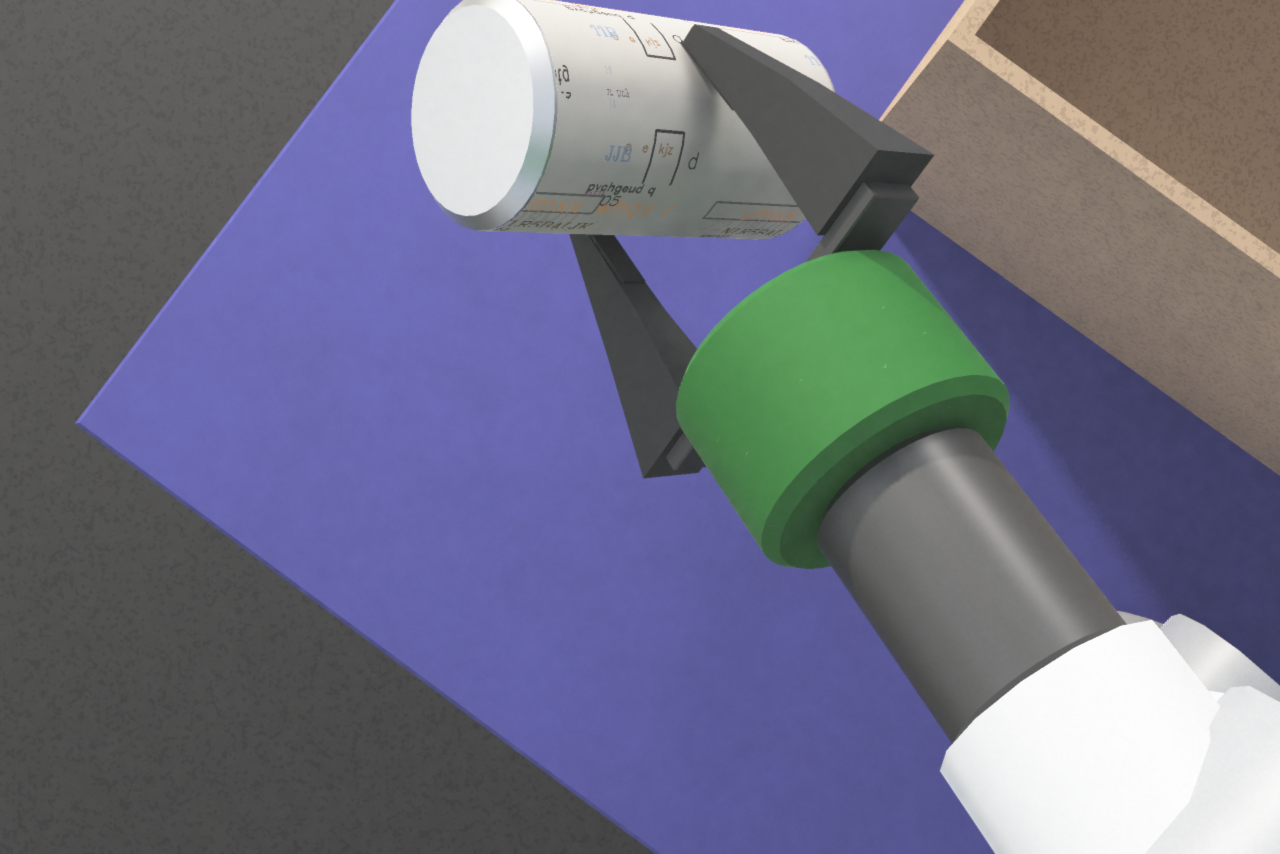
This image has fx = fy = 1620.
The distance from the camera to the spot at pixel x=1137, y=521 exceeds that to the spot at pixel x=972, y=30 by 21.8 cm.
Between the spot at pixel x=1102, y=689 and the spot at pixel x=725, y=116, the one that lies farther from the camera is the spot at pixel x=725, y=116.
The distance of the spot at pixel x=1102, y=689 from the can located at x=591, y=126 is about 19.9 cm.
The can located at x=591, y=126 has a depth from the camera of 44.0 cm.
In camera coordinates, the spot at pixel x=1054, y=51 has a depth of 75.4 cm.
